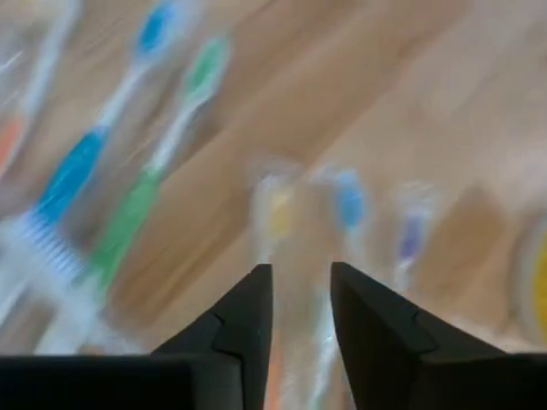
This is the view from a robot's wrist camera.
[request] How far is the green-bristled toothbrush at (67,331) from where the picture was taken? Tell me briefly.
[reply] It's roughly 15.0 centimeters from the lens.
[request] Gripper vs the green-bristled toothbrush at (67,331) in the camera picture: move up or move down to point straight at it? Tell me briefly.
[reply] Head down to aim at the green-bristled toothbrush at (67,331).
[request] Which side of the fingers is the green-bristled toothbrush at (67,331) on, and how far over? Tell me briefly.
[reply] Best guess: 9.4 centimeters left.
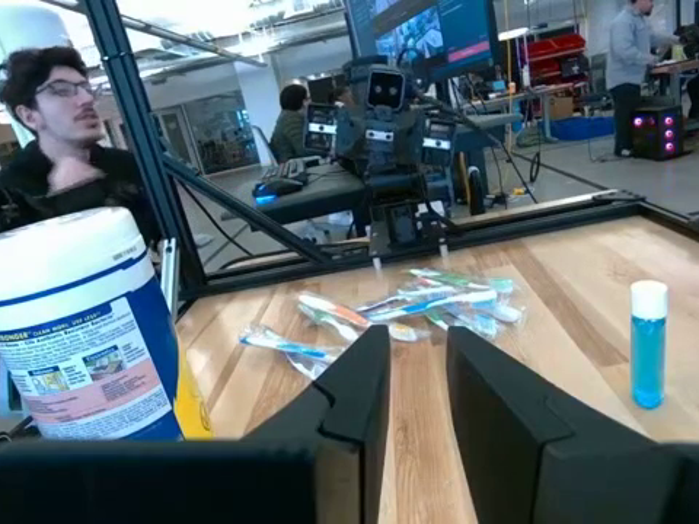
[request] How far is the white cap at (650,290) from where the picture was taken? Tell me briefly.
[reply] It's roughly 32.3 centimeters from the lens.
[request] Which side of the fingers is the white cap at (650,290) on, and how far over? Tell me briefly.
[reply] Best guess: 17.9 centimeters right.
